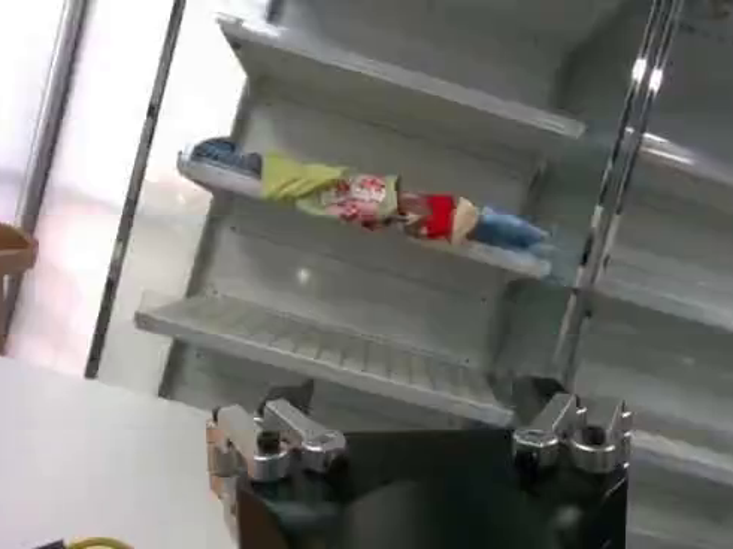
The surface at <569, 349> is at a depth of 1.01 m.
From the camera's viewpoint, the closer of the surface at <61, 173> and the surface at <344, 354> is the surface at <344, 354>.
A straight line from the surface at <278, 33> to the surface at <569, 349> would be 0.96 m long.
